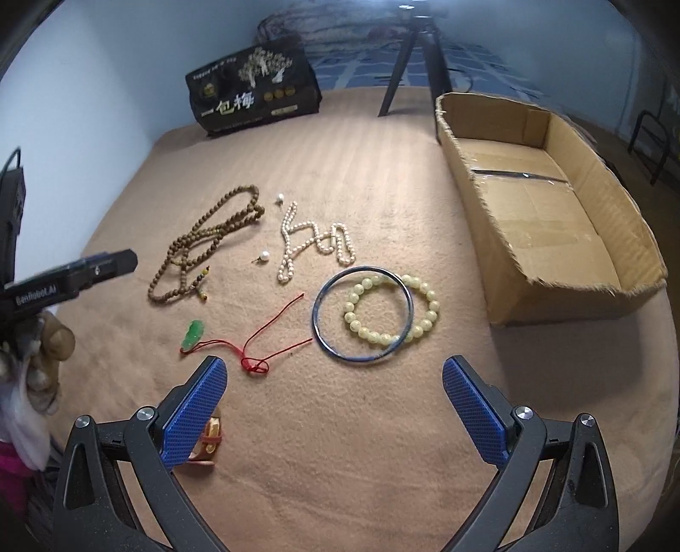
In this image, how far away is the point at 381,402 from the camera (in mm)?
149

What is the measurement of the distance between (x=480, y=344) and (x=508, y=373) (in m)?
0.030

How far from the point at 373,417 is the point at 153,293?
0.837 ft

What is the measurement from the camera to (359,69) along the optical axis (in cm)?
54.5

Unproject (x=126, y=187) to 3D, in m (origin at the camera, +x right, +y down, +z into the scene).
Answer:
(-0.494, -0.225, 0.441)

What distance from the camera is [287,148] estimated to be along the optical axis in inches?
12.85

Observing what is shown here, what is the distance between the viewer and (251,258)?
0.230 meters

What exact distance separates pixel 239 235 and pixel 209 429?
7.27 inches

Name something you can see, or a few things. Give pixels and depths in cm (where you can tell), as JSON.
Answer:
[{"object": "dark bangle", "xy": [363, 314]}, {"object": "open cardboard box", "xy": [548, 212], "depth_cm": 18.4}, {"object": "red-brown bracelet", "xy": [208, 442]}, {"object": "pearl necklace", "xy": [316, 238]}, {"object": "green pendant", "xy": [193, 333], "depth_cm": 20.0}, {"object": "pale green bead bracelet", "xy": [393, 314]}]

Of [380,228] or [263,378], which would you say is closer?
[263,378]

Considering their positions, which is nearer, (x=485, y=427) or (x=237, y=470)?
(x=485, y=427)

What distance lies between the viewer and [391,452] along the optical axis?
0.132 m

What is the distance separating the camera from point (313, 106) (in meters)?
0.371

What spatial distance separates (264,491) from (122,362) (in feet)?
0.680

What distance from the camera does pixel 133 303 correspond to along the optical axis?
24.2 cm

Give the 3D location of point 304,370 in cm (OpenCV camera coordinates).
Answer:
(-2.1, 6.0, 17.0)

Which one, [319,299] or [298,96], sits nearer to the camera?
[319,299]

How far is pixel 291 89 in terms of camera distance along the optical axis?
34.0 centimetres
